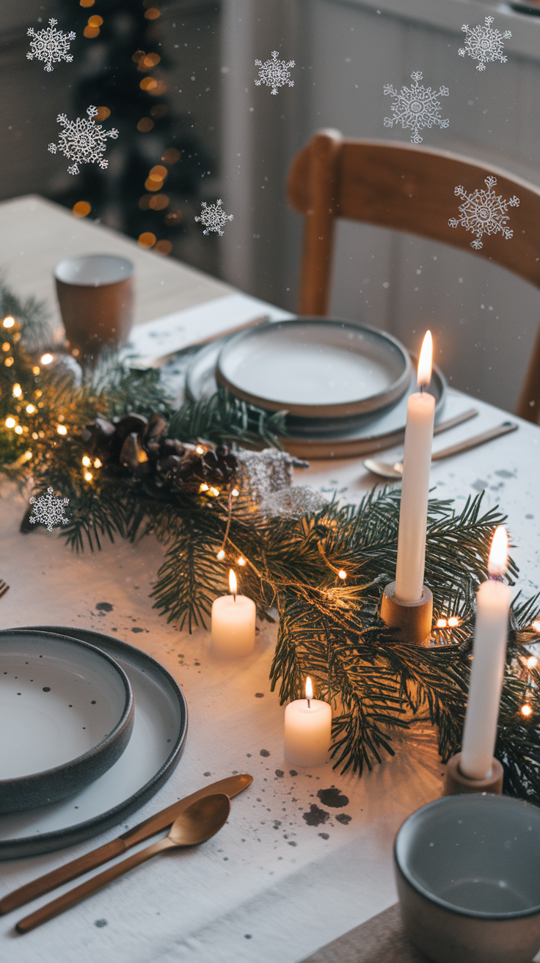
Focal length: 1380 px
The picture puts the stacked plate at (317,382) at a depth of 1411 mm.
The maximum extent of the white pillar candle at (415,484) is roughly 191 mm.
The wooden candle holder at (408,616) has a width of 36 mm.
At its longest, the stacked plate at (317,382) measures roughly 256 mm.
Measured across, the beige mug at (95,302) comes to 78 mm.
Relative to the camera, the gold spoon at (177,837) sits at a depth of 948 mm.
